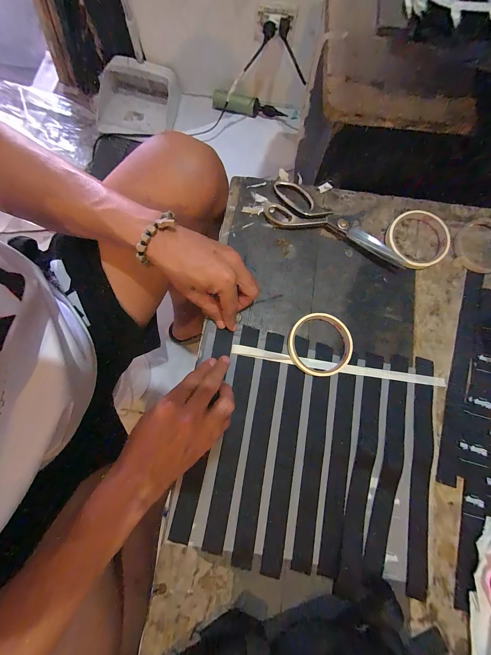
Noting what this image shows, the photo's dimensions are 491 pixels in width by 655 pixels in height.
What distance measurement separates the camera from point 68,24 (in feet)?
2.512

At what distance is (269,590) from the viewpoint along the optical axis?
275mm

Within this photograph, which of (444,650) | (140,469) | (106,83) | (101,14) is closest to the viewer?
(140,469)

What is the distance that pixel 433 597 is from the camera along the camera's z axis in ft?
0.929

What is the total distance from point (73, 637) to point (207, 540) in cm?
19.5

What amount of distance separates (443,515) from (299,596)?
0.207 meters

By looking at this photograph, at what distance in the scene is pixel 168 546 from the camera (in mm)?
278

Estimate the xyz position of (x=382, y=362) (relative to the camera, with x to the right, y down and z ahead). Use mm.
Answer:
(196, 51, 336)

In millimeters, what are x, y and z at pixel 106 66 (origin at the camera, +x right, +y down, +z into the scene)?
(-484, -912, 816)

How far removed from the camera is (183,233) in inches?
10.24

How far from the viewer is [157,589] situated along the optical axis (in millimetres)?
270

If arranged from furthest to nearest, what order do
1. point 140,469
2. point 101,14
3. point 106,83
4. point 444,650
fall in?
point 106,83 → point 101,14 → point 444,650 → point 140,469

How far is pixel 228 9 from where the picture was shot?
0.709m

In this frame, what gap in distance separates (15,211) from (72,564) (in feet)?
1.195

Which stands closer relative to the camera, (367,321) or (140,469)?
(140,469)

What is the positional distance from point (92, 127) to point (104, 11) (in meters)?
0.301

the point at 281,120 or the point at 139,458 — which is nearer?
the point at 139,458

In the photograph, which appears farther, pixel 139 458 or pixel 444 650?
pixel 444 650

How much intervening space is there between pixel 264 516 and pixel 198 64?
1.433 meters

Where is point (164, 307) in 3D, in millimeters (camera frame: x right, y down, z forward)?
(-230, -58, 666)

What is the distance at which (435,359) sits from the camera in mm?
339

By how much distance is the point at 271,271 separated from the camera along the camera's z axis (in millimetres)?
355

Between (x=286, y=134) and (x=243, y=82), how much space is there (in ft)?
0.763
